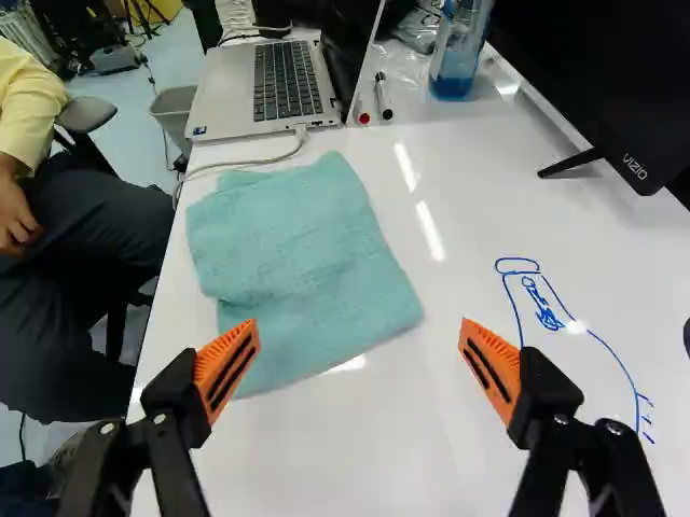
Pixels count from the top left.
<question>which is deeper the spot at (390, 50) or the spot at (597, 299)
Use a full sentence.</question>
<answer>Comparing the spot at (390, 50) with the spot at (597, 299), the object at greater depth is the spot at (390, 50).</answer>
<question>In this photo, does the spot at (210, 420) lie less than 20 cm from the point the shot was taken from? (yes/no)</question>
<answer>yes</answer>
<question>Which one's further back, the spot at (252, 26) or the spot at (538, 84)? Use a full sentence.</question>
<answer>As for the spot at (252, 26) and the spot at (538, 84), the farther away is the spot at (252, 26).</answer>
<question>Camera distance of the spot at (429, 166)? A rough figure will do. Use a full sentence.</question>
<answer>The depth of the spot at (429, 166) is 34 cm.</answer>
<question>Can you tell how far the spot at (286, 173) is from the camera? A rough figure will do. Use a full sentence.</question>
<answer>The spot at (286, 173) is at a depth of 31 cm.</answer>
